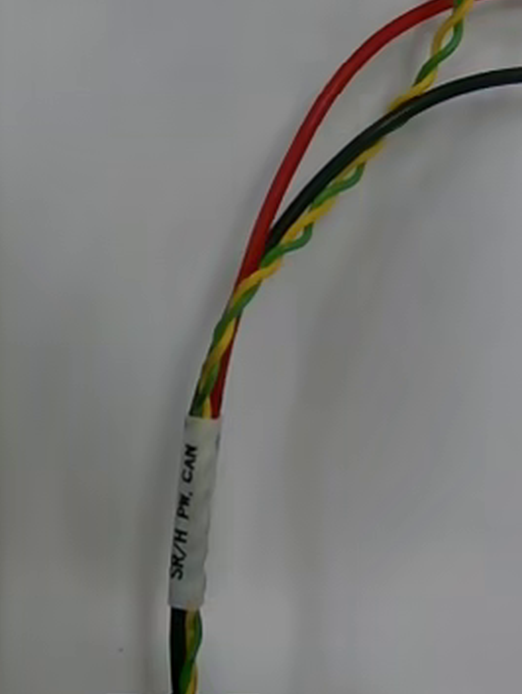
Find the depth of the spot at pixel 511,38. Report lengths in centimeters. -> 10.6cm
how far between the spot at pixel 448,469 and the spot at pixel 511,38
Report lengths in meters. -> 0.061m
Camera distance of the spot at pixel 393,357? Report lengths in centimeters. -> 11.5cm
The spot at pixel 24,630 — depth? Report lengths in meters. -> 0.123m
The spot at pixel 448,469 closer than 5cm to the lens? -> no
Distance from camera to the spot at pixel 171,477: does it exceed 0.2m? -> no
